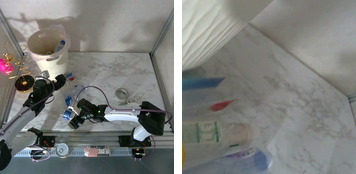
Input: what depth is the bluish bottle at (x=226, y=166) at
Output: 0.247 m
Input: Robot, is the green-label bottle at (x=203, y=132) under 0.3 m from your finger tips? Yes or no?
Output: yes
Input: How far must the arm move sideways so the gripper is aligned with the bluish bottle at (x=226, y=166)?
Output: 0.065 m to the left
